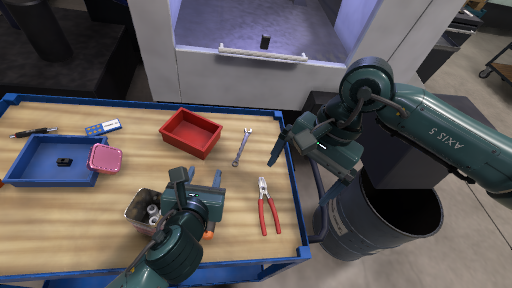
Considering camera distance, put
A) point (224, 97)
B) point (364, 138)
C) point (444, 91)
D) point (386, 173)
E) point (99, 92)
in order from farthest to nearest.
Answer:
point (444, 91) > point (99, 92) > point (224, 97) > point (364, 138) > point (386, 173)

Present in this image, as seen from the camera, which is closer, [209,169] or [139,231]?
[139,231]

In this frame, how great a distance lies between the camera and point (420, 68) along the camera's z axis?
2207 millimetres

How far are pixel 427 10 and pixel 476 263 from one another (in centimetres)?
167.4

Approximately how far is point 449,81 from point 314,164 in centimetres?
328.0

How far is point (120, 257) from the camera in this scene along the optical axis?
52.0 centimetres

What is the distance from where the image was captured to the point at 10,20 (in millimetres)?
1439

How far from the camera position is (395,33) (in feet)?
3.15

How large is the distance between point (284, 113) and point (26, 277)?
47.17 inches

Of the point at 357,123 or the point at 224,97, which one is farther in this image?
the point at 224,97

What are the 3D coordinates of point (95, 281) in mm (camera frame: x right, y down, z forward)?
(-675, 578, 936)

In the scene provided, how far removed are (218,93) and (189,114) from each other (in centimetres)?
43.4

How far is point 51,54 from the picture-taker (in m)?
1.33

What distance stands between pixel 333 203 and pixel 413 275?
745mm

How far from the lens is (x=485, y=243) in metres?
1.60

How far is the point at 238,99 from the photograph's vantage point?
1192mm

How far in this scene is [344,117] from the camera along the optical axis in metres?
0.30

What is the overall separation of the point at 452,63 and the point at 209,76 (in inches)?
153.97

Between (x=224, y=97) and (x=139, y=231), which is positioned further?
(x=224, y=97)

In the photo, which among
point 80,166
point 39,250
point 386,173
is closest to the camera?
point 39,250

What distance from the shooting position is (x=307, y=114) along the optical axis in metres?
0.37

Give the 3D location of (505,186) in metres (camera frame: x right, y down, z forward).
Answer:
(0.287, 0.049, 0.256)

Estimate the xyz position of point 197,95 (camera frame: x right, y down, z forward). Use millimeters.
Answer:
(-301, -250, 1146)
